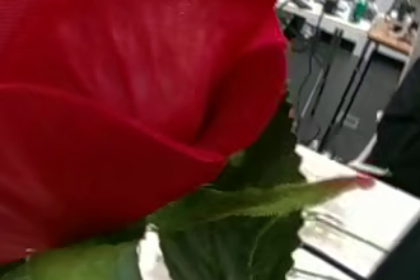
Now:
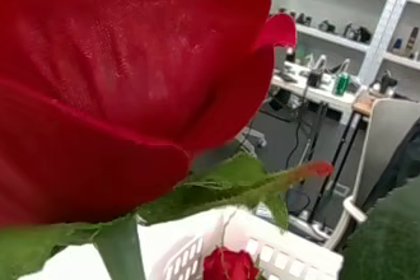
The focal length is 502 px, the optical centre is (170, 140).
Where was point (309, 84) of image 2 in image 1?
[325, 11]
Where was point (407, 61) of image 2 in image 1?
out of view
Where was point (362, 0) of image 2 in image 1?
out of view
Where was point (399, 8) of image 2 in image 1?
out of view
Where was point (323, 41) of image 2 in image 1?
out of view
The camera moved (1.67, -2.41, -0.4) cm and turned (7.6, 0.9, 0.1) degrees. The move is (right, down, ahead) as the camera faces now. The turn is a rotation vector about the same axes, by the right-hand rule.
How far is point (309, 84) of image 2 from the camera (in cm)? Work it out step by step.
Same point in image 1: (325, 11)
Lens distortion: small
Without the rotation = (325, 11) rotated by (-7.6, -0.9, -0.1) degrees = (313, 80)
Disparity in x = 313 - 309 = 4 px, too small to triangulate
Depth by eye ≈ 282.1 cm
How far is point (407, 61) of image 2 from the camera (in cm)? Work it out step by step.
Same point in image 1: out of view, so can't triangulate
Depth by eye ≈ 490.7 cm
